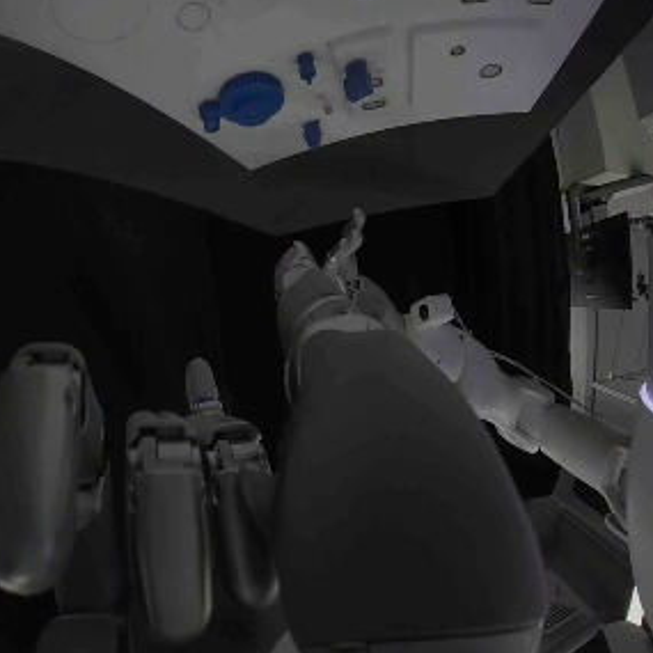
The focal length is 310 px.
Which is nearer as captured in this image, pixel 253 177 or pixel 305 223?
pixel 253 177

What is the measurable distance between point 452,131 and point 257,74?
0.905ft

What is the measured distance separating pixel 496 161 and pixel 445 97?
24.8 cm

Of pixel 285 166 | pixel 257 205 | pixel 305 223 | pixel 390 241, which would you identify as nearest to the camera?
pixel 285 166

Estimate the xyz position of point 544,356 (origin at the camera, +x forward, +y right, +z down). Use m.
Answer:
(1.271, 1.032, 0.078)

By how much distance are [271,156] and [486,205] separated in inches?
51.01

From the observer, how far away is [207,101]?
10.02 inches

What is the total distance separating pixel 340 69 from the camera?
244mm

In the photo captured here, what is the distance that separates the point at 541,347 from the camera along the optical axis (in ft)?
4.19

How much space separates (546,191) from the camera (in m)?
1.25

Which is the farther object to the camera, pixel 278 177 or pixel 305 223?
pixel 305 223

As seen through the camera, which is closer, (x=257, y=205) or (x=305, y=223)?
(x=257, y=205)

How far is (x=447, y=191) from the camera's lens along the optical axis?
0.64 m

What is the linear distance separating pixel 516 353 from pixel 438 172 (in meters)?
1.11

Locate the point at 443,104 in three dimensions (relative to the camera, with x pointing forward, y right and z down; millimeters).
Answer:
(313, 135, -204)

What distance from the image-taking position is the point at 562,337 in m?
1.23

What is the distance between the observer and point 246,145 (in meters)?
0.36

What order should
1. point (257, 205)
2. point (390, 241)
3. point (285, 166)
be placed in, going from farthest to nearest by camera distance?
point (390, 241) > point (257, 205) > point (285, 166)

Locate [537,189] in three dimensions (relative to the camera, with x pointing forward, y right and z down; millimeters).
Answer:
(1267, 1009, -548)

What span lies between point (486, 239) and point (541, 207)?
307mm

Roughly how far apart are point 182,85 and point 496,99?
324 mm

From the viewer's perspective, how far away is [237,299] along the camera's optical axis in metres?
1.03

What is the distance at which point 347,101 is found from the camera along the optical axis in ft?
1.00
